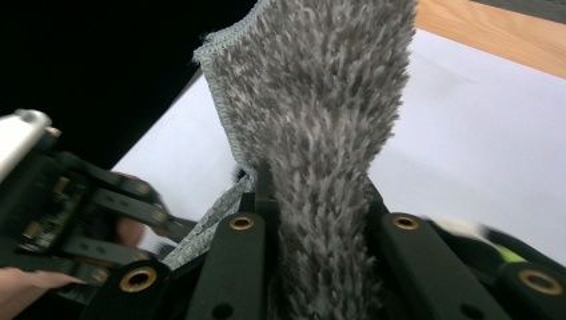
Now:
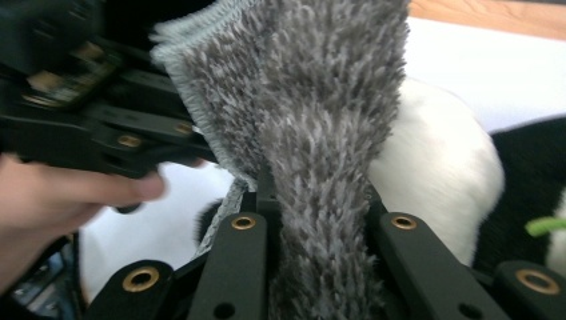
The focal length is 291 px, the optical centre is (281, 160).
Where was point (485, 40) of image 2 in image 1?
[480, 65]
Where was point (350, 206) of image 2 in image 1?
moved
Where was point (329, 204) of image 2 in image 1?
moved
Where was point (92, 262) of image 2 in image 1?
hidden
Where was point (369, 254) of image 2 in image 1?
on the gripper
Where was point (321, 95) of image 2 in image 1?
moved
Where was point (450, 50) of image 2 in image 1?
[445, 71]
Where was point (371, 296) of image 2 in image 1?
on the gripper
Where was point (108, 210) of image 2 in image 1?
hidden
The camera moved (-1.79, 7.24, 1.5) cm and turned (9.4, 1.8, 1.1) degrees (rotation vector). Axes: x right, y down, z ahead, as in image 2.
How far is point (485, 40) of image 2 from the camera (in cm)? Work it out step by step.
Same point in image 1: (480, 65)
Lens distortion: small
Corrected for the turn = (480, 65) rotated by (-9.4, -1.8, -1.1) degrees = (458, 113)
Parallax in y = 113 − 40 = 73 px
Pixels from centre = 113 − 160 = -47 px
Depth = (focal length × move down − pixels from centre × move ahead) / parallax = (291 × 7.24 − (-47) × 1.5) / 73 = (2106.84 − (-70.5)) / 73 = 2177.34 / 73 = 29.8 cm
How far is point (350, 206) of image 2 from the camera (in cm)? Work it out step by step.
Same point in image 1: it moved, so can't triangulate
Estimated depth ≈ 7.4 cm
